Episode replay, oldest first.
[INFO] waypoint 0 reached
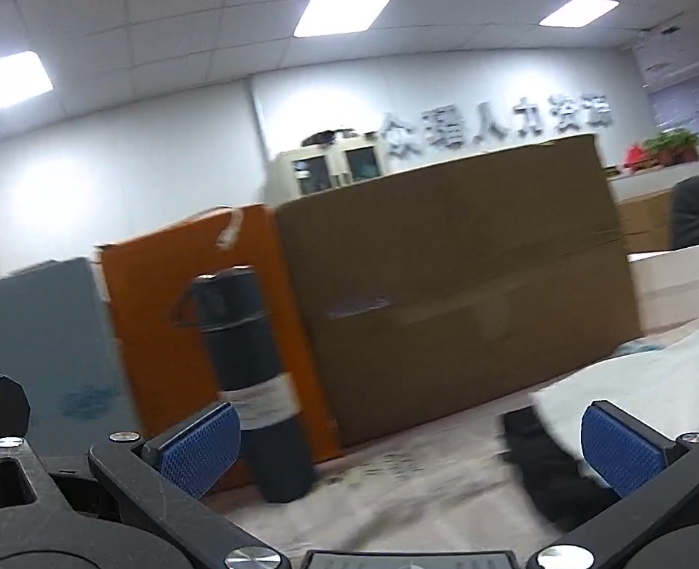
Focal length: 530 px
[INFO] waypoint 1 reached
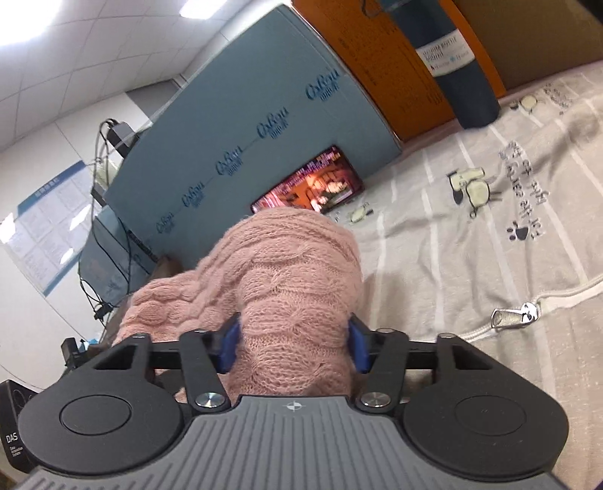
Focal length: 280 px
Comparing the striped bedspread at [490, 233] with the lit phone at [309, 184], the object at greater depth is the lit phone.
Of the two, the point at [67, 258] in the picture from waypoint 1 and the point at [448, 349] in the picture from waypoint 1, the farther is the point at [67, 258] in the picture from waypoint 1.
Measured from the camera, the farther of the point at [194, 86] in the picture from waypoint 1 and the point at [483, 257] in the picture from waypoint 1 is the point at [194, 86] in the picture from waypoint 1.
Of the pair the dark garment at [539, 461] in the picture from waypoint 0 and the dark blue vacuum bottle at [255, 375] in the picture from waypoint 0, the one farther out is the dark blue vacuum bottle.
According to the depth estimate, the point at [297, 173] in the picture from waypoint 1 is 376 mm from the camera.
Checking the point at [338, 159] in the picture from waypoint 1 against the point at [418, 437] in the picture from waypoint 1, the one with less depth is the point at [418, 437] in the picture from waypoint 1.
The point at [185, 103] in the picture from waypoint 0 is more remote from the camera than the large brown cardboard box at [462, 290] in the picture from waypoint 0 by 3348 mm.
